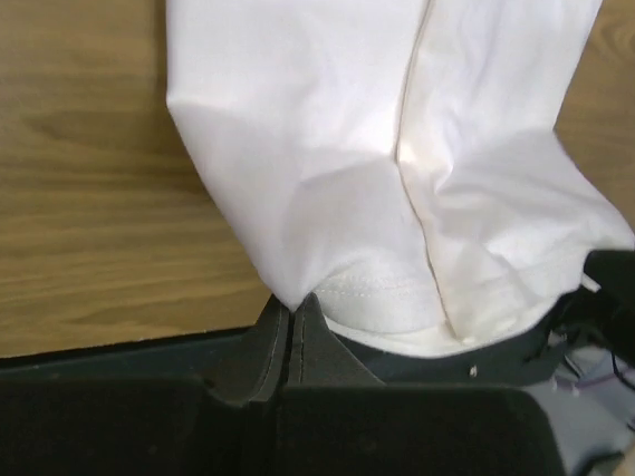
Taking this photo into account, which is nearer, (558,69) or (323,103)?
(323,103)

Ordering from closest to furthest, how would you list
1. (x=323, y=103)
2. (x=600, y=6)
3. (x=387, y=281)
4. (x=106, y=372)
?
(x=387, y=281)
(x=323, y=103)
(x=106, y=372)
(x=600, y=6)

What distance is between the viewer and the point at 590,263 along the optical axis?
0.736ft

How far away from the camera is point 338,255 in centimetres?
15.8

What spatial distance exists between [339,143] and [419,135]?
0.042 metres

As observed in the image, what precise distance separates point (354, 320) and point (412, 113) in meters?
0.106

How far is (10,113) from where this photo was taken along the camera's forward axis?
0.502 ft

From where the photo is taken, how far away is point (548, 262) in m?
0.209

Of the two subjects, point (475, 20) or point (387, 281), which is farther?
point (475, 20)

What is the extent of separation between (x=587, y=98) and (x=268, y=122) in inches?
8.56

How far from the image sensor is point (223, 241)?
8.45 inches

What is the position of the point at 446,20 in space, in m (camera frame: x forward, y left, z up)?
(0.196, -0.058, 0.097)

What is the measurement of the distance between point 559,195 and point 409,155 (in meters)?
0.076

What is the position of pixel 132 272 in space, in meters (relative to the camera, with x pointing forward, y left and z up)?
(0.202, 0.086, -0.016)

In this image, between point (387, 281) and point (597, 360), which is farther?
point (597, 360)

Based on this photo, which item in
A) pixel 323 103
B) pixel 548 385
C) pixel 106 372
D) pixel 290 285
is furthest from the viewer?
pixel 548 385

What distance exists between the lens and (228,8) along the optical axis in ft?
0.527

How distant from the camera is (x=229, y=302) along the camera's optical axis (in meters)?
0.234

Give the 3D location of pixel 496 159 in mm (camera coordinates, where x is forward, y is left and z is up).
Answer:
(233, -95, 41)

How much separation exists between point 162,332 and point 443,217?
15.3 centimetres

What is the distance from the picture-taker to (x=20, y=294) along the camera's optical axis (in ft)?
0.606

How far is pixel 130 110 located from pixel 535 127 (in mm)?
217

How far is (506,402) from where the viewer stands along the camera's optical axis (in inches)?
1.28
